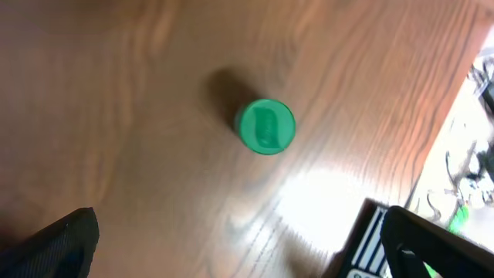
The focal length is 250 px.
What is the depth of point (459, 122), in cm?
40.5
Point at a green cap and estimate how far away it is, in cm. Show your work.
Location: (266, 124)
Edge pixels: (237, 127), (295, 127)
Span in pixels = 295 - 237 = 58 px
Actual span: about 6.7 cm
Depth = focal length * actual span / span in pixels = 250 * 6.7 / 58 = 28.9 cm
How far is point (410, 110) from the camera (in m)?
0.394
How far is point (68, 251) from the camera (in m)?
0.076
